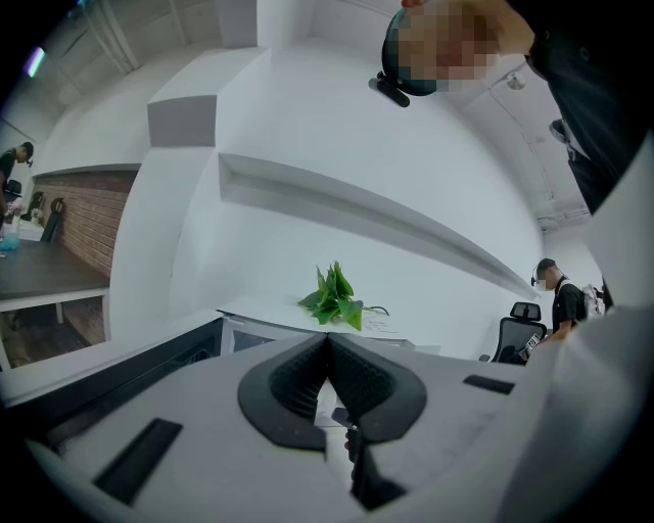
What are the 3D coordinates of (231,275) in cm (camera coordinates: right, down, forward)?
(-41.9, 6.8, 61.2)

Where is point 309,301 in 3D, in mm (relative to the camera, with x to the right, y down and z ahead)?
(-43, 102, 365)

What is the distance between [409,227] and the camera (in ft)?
2.715

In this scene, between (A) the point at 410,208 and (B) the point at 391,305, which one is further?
(B) the point at 391,305

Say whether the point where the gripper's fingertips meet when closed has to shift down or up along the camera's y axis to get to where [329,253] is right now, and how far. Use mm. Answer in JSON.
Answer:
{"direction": "up", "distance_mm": 82}

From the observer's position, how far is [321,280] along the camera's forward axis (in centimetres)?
34.8

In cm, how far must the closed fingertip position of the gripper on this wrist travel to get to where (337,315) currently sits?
20.2

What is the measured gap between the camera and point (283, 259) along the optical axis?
0.668m

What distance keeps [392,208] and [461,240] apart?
0.559 m

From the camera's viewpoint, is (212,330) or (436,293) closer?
(212,330)

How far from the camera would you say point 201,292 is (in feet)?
1.872

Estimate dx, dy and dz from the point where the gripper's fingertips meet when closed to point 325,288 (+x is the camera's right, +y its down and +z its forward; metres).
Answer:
(-0.011, 0.008, 0.218)

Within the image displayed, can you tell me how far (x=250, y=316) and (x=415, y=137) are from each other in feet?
3.706

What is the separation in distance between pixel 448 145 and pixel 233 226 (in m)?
1.438

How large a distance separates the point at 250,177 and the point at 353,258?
63.9cm

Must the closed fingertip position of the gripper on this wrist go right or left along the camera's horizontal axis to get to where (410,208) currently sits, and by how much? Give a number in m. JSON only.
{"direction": "right", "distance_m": 0.380}

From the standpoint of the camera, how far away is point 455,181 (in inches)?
29.16

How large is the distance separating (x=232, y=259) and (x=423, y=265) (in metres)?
1.024

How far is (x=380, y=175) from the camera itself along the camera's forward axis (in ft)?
2.007

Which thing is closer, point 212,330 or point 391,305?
point 212,330

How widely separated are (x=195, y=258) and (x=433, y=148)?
139.5 cm

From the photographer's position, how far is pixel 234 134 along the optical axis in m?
0.480

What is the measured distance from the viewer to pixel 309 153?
0.547 m

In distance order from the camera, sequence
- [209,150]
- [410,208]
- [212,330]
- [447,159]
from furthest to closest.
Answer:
[447,159] → [410,208] → [209,150] → [212,330]

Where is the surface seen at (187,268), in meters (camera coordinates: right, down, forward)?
(-0.538, 0.032, 0.474)

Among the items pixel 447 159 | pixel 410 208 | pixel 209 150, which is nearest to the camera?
pixel 209 150

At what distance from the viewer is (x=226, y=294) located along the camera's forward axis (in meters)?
0.600
